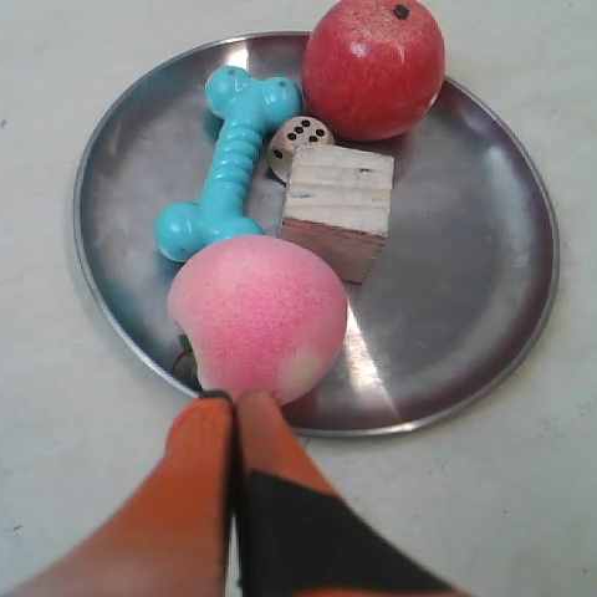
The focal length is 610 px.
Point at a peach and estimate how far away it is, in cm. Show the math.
Pixel: (259, 304)
Edges: (168, 303), (345, 330)
Size in pixels = sqrt((345 - 168)**2 + (330 - 303)**2) = 179 px
Physical size ~ 7.7 cm
Distance = focal length * physical size / size in pixels = 610 * 7.7 / 179 = 26.2 cm
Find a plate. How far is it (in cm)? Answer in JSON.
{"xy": [452, 305], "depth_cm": 32.5}
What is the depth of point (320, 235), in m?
0.299
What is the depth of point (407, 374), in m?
0.303
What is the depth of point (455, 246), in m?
0.345
